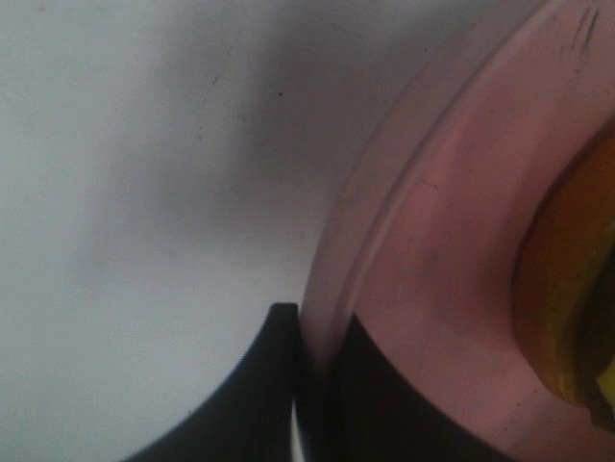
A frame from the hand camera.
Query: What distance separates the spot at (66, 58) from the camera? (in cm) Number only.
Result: 16.4
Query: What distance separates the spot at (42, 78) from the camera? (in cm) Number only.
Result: 16.4
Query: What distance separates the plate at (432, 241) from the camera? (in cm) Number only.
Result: 11.2
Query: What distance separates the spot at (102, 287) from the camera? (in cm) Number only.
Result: 19.2
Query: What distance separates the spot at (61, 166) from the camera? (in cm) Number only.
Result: 17.4
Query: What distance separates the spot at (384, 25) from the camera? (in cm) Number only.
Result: 19.9
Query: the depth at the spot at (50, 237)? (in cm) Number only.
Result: 18.0
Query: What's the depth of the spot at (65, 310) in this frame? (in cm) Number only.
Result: 19.0
